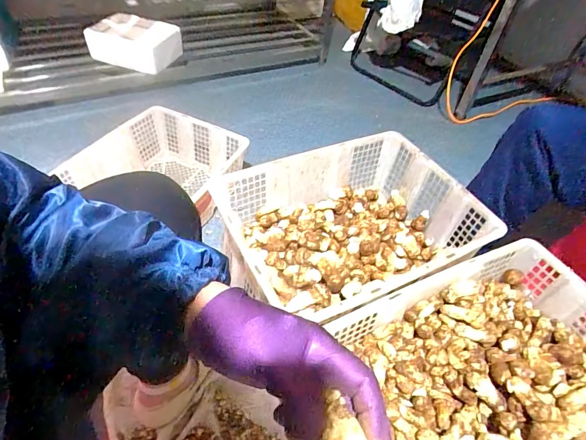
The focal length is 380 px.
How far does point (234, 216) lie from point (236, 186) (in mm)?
112

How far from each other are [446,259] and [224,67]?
1.42m

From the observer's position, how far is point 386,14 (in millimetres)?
1638

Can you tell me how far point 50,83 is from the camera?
1.59 meters

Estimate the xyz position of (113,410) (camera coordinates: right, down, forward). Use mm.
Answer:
(-349, 371, 731)

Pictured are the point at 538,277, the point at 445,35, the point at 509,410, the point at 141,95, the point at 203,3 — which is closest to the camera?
the point at 509,410

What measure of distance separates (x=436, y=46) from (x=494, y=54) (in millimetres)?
335

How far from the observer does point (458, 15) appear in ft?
5.00

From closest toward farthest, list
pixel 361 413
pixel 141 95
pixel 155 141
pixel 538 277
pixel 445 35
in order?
pixel 361 413 < pixel 538 277 < pixel 155 141 < pixel 141 95 < pixel 445 35

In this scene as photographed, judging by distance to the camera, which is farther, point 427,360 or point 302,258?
point 302,258

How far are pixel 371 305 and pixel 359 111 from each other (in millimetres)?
1166

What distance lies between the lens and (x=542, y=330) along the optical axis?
647 mm

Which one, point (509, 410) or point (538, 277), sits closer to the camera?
point (509, 410)

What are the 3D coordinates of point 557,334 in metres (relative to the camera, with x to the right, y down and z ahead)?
(0.453, 0.196, 0.642)

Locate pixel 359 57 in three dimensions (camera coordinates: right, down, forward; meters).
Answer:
(0.358, -0.870, 2.014)

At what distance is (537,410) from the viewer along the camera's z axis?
48.1 cm

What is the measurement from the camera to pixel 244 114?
147.7 centimetres

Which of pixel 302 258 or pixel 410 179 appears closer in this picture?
pixel 302 258

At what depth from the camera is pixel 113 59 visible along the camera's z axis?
1627mm

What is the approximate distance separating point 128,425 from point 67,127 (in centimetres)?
124.0

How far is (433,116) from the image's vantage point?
1.63 metres

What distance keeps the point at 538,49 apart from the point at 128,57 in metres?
1.69

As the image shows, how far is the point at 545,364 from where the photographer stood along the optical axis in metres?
0.60
